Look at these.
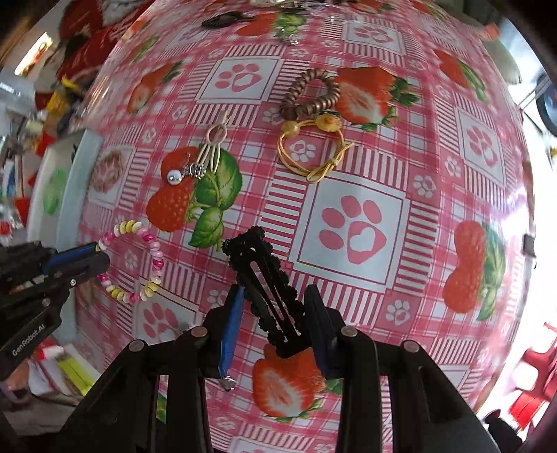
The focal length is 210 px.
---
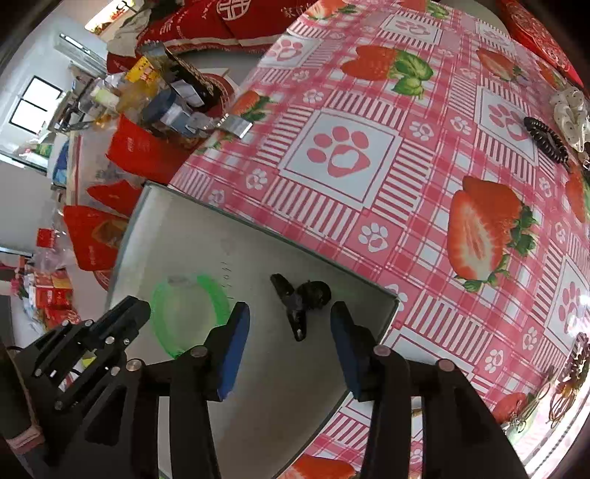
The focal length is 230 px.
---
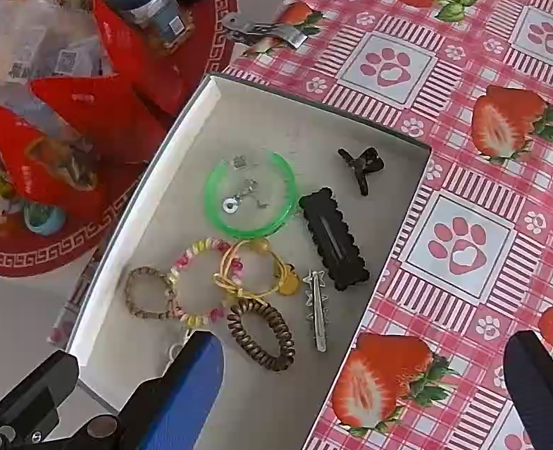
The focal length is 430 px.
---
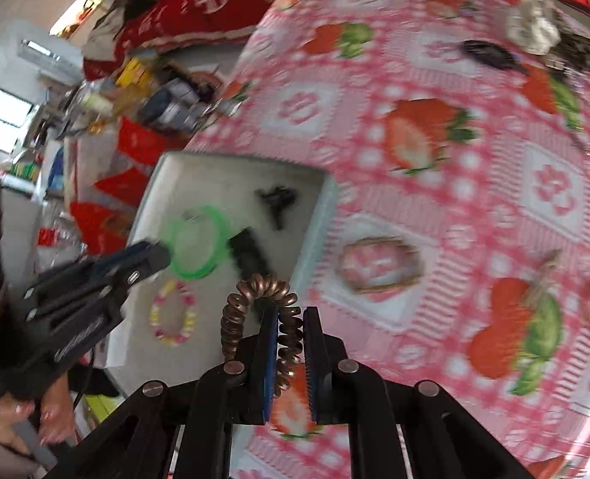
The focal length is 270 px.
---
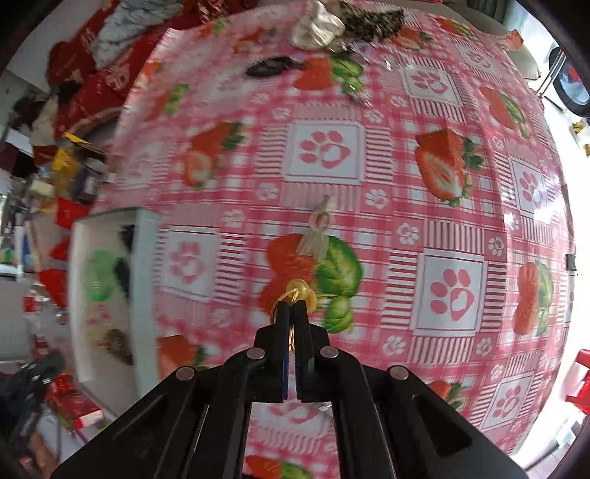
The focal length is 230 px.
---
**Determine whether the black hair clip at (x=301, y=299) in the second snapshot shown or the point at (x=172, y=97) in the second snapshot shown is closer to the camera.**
The black hair clip at (x=301, y=299) in the second snapshot shown

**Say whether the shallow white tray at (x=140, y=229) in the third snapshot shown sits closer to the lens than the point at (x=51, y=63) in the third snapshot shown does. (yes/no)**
Yes

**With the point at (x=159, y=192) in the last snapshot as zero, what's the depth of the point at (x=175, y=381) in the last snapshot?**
Approximately -7.1 inches

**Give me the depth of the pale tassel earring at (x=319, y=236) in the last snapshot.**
Approximately 7.4 inches

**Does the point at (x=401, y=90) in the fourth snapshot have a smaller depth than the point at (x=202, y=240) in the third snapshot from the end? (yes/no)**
Yes

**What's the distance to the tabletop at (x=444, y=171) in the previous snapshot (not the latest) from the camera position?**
Approximately 7.0 inches

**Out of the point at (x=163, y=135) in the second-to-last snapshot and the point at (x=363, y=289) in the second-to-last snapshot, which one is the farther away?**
The point at (x=163, y=135) in the second-to-last snapshot

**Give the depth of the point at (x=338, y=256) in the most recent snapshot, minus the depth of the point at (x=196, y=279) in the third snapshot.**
-6.5 inches

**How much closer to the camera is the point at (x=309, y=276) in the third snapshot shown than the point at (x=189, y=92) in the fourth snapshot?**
9.4 inches

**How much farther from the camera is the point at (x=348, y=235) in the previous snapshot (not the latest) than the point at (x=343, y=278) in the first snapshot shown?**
2.5 inches

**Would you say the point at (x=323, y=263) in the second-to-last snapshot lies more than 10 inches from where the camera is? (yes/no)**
No

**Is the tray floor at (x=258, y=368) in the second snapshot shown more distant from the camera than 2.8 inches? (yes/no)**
Yes

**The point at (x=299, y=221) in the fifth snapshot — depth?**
Approximately 7.7 inches

